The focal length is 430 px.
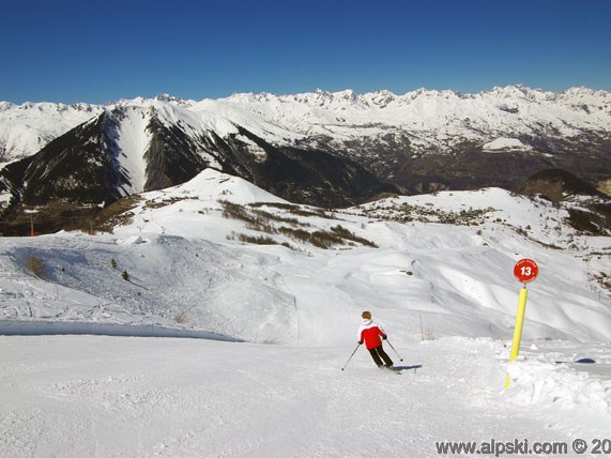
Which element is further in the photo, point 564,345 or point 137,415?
point 564,345

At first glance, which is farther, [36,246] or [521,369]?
[36,246]

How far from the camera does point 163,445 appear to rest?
17.7ft

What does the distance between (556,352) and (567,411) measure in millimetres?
5379

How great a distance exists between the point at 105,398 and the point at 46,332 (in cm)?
701

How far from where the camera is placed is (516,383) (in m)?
7.43

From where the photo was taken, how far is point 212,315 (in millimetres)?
21811

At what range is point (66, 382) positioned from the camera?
7.31 meters

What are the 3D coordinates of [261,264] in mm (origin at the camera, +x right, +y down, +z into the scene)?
(-3303, 2688, 32035)

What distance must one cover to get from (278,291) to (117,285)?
9749mm

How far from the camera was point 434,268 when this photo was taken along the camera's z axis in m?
37.6

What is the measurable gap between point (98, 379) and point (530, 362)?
25.7 feet

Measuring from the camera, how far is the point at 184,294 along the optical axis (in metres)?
22.9

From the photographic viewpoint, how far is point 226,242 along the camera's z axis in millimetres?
46125

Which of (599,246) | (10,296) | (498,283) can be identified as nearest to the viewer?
(10,296)

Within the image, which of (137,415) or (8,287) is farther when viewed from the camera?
(8,287)

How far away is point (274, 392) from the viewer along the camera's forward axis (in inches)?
317

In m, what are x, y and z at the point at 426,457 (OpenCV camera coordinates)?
(1.47, 2.79, 5.29)

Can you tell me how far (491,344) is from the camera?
11.7 metres

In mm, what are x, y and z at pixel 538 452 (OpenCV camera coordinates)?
(2912, 2791, 5466)

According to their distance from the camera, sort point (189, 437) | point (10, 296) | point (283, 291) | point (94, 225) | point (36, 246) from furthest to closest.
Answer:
point (94, 225) → point (283, 291) → point (36, 246) → point (10, 296) → point (189, 437)

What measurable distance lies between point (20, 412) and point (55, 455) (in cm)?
141

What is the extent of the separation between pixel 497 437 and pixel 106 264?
66.2 feet
